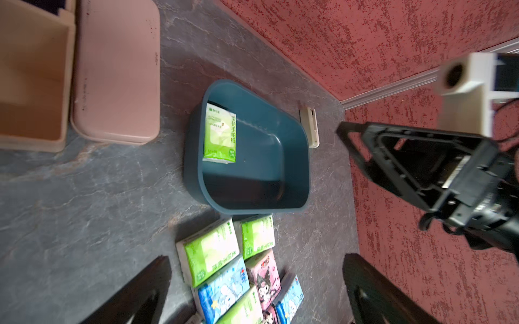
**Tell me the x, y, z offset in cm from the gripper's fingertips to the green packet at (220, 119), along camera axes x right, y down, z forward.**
(-5.3, -10.6, 16.8)

